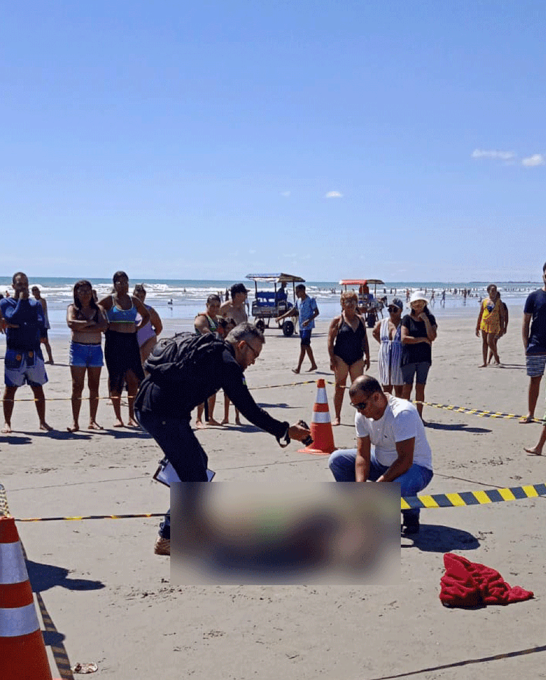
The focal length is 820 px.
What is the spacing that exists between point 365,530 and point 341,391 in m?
6.04

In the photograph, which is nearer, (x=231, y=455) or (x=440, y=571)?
(x=440, y=571)

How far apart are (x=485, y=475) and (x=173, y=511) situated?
4.10 m

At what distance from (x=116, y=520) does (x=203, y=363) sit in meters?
2.07

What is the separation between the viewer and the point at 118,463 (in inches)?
337

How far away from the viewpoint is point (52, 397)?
1386cm

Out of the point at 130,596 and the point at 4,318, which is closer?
the point at 130,596

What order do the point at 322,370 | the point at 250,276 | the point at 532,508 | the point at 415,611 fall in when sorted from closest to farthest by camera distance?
the point at 415,611 → the point at 532,508 → the point at 322,370 → the point at 250,276

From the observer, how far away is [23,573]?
3.61m

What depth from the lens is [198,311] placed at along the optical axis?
52.7m

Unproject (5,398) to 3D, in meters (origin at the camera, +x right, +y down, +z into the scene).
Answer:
(-3.38, 0.74, 10.42)

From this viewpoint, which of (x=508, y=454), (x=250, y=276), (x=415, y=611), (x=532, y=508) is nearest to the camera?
(x=415, y=611)

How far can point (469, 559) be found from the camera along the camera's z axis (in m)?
5.42

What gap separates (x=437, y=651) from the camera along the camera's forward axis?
4.07 metres

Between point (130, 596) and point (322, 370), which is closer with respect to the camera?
point (130, 596)

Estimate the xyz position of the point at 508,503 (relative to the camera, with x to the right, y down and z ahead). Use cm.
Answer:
(196, 136, 682)

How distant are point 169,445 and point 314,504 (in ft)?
3.40

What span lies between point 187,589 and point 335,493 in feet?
3.47

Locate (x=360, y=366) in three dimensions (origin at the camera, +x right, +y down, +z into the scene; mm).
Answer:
(1146, 349, 10677)

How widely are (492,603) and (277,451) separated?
4.66 metres

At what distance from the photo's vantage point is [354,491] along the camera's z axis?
4.95 metres

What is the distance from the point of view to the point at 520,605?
4651mm

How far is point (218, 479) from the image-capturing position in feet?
25.0
